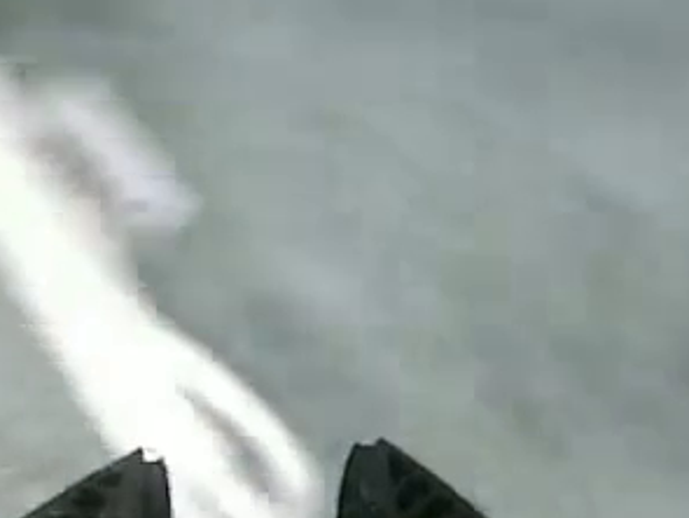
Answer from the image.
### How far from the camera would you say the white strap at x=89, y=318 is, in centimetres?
17.4 centimetres.

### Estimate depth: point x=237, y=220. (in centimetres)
16.9 centimetres.

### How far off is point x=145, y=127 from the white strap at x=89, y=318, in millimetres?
34 millimetres.

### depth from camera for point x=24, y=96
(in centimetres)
16.0 centimetres.

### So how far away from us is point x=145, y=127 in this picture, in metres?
0.162 metres.

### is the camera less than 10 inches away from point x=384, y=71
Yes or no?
Yes.

